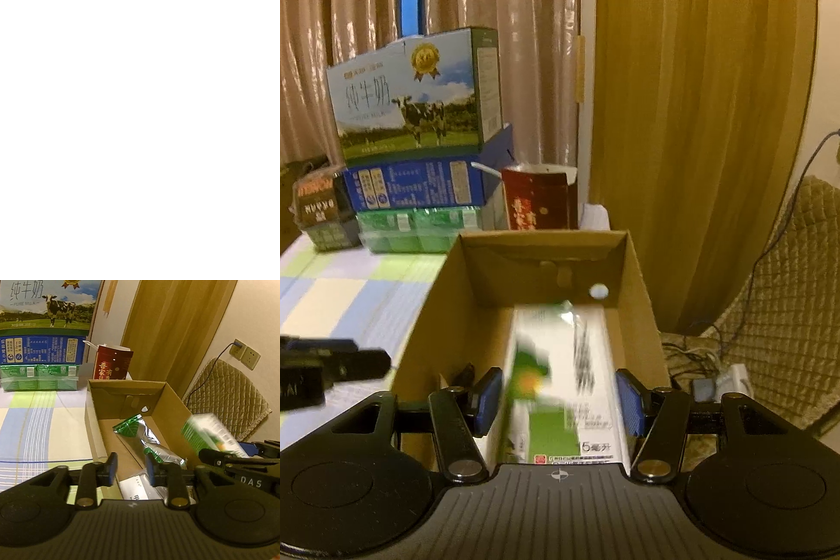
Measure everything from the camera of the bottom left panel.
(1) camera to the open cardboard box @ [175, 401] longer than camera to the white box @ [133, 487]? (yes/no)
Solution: Yes
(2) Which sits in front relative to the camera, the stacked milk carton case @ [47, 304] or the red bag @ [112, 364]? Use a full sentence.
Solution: Between the stacked milk carton case @ [47, 304] and the red bag @ [112, 364], the one that comes first in depth is the stacked milk carton case.
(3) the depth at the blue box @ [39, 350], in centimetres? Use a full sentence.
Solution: The blue box @ [39, 350] lies at roughly 34.9 centimeters from the camera.
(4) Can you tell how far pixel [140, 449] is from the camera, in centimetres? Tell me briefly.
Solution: The camera is separated from pixel [140, 449] by 38.1 centimeters.
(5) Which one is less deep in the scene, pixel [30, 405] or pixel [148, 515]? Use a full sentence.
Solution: In the comparison between pixel [30, 405] and pixel [148, 515], the closer to the camera is pixel [148, 515].
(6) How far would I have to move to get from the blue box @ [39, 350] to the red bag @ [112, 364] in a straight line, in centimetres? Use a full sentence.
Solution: The direct distance between the blue box @ [39, 350] and the red bag @ [112, 364] works out to 21.9 centimeters.
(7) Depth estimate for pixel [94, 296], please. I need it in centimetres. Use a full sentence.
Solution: The estimated depth of pixel [94, 296] from the camera is 29.3 centimeters.
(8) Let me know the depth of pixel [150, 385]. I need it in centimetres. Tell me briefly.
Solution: The depth of pixel [150, 385] is 40.8 centimeters.
